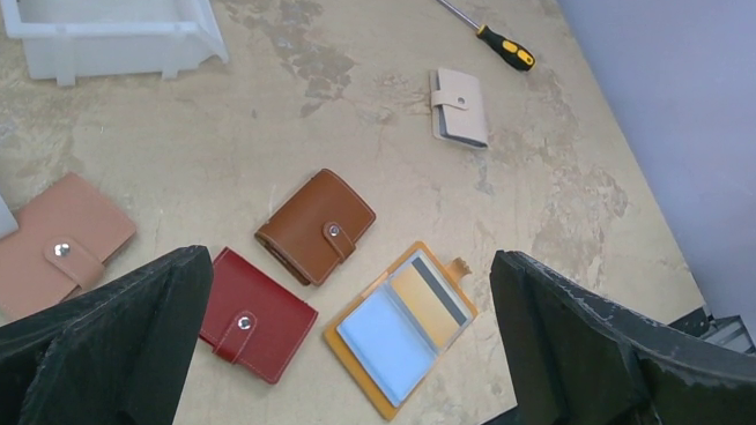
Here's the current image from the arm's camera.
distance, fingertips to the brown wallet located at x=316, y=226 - 34.3 centimetres
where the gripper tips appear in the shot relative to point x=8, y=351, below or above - Above
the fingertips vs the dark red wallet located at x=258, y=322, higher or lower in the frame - Higher
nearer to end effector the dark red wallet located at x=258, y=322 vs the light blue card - The dark red wallet
